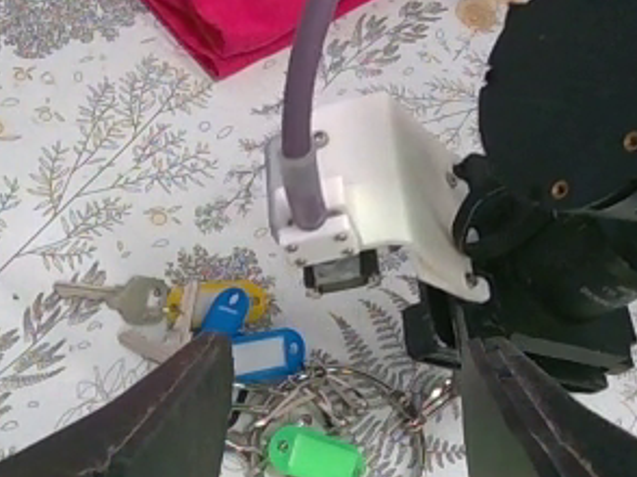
Is it the case that pixel <544, 196> is closer to the camera than pixel <297, 300>? Answer yes or no.
Answer:
Yes
Please compute the straight-line distance between pixel <599, 37> and pixel <544, 196>. In inches, please. Leave out the unit.
Answer:
1.5
What's the 3D distance pixel <287, 339> to pixel <449, 361>? In inches, please. Leave out the unit.
Answer:
4.6
Which is closer to where the photo was taken from, pixel <341, 37> or pixel <599, 37>?
Answer:
pixel <599, 37>
Compute the depth of pixel <562, 124> in camera coordinates. In inches, please. Leave out the unit.
Answer:
7.8
Tell me the distance between pixel <341, 37> and pixel <562, 124>. In inches, please. Leave out the unit.
Answer:
13.0
Identify the one closer to the camera: pixel <449, 361> or pixel <287, 339>.
Answer:
pixel <449, 361>
